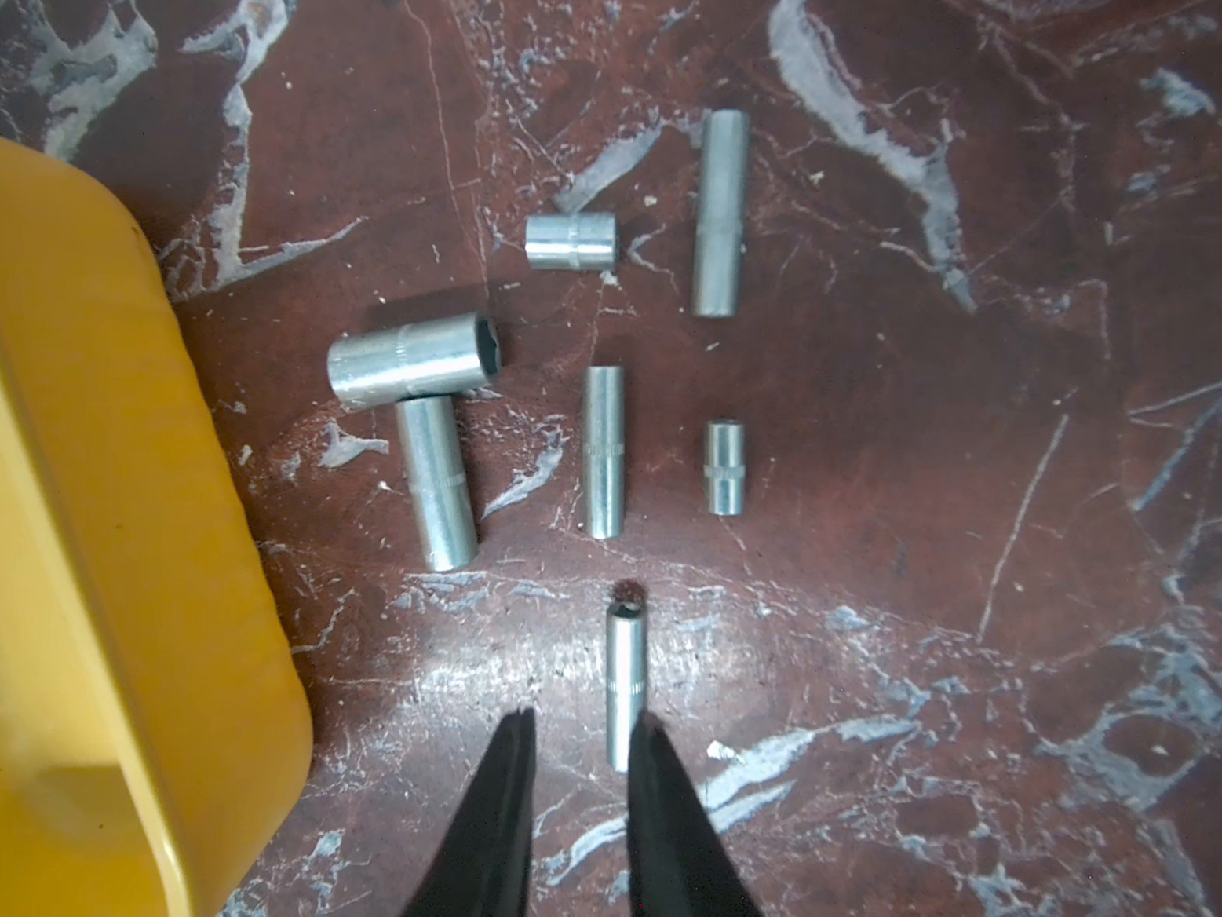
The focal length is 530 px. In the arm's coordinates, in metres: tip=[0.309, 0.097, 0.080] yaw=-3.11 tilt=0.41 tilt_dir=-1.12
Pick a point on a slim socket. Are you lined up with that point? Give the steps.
Slim socket: pixel (727, 126)
Going straight down, the gripper lands at: (619, 592)
Error right in the picture ≈ 0.027 m
Error up in the picture ≈ 0.120 m
Picture right, in the arm's axes = (cos(yaw), sin(yaw)) = (cos(-3.11), sin(-3.11)) = (-1.000, -0.032)
Picture up, in the arm's axes = (-sin(yaw), cos(yaw)) = (0.032, -1.000)
Move = error right * picture right + error up * picture up = 0.027 * (-1.000, -0.032) + 0.120 * (0.032, -1.000) = (-0.023, -0.121) m
Target = tip + move = (0.309, 0.097) + (-0.023, -0.121) = (0.286, -0.024) m
Distance to move = sqrt((-0.023)^2 + (-0.121)^2) = 0.123 m
Lined up (within 0.02 m)? 0.123 >= 0.02, so no
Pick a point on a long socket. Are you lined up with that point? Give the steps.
Long socket: pixel (424, 418)
Going straight down, the gripper lands at: (619, 592)
Error right in the picture ≈ -0.055 m
Error up in the picture ≈ 0.051 m
Picture right, in the arm's axes = (cos(yaw), sin(yaw)) = (cos(-3.11), sin(-3.11)) = (-1.000, -0.032)
Picture up, in the arm's axes = (-sin(yaw), cos(yaw)) = (0.032, -1.000)
Move = error right * picture right + error up * picture up = -0.055 * (-1.000, -0.032) + 0.051 * (0.032, -1.000) = (0.057, -0.049) m
Target = tip + move = (0.309, 0.097) + (0.057, -0.049) = (0.366, 0.048) m
Distance to move = sqrt(0.057^2 + (-0.049)^2) = 0.075 m
Lined up (within 0.02 m)? 0.075 >= 0.02, so no
